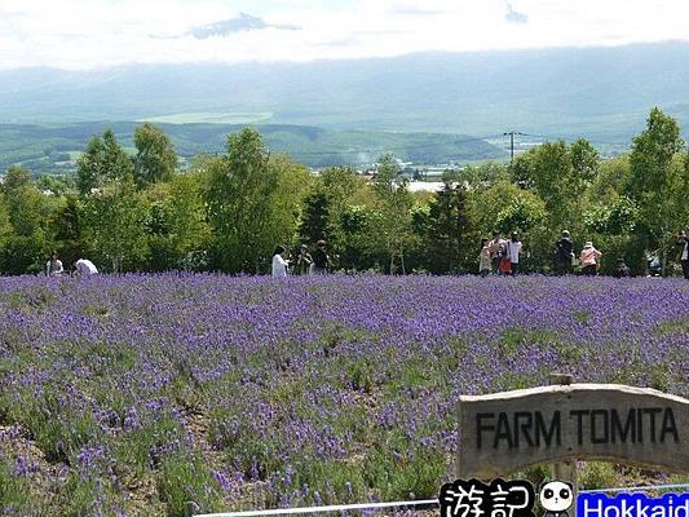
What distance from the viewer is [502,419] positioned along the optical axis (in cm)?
367

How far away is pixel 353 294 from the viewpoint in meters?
12.3

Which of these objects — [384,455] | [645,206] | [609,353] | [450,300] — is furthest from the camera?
[645,206]

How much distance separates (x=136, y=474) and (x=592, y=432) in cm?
349

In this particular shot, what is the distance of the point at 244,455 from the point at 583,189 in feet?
113

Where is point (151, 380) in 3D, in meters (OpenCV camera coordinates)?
(-1.65, 1.05, 7.71)

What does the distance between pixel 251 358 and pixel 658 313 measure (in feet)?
16.6

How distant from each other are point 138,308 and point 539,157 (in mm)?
30330

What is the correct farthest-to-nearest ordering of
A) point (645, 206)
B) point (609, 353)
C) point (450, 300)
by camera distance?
point (645, 206) → point (450, 300) → point (609, 353)

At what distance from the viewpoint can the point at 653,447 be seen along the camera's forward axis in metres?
3.78

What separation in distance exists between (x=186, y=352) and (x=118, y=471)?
8.14 feet

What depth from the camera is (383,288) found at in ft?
43.0

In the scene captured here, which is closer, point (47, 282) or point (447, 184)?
point (47, 282)

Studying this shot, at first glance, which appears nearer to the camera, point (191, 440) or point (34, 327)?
point (191, 440)

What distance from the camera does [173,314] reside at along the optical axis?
10.4 metres

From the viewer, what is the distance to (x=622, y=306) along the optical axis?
11309mm

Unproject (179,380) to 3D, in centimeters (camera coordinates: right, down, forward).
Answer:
(-145, 107, 788)

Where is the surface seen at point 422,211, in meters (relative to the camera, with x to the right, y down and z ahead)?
(3.72, -2.27, 43.29)

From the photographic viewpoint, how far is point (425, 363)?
8.31m

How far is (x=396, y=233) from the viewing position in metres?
40.2

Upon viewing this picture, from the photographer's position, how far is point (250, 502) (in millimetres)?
5689

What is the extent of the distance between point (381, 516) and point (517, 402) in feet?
7.01
